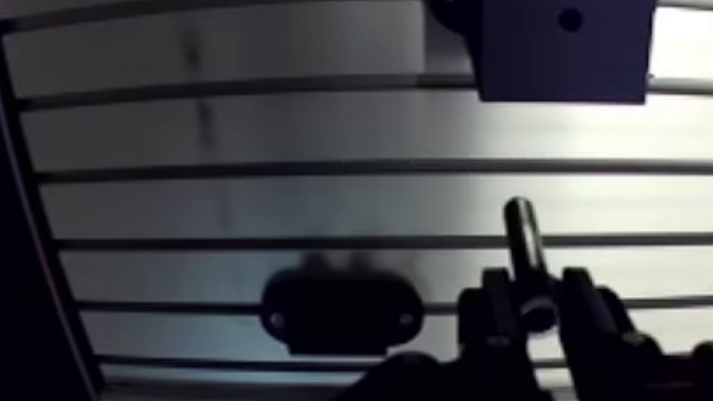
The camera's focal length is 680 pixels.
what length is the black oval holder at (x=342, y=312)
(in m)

About 0.104 metres.

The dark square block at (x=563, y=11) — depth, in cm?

About 26.9 centimetres.

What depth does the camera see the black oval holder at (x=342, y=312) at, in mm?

About 415 millimetres.

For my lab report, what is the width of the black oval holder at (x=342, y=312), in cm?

About 5.9 centimetres.

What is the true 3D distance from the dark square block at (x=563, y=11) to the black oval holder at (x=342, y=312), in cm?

About 23.1 centimetres.

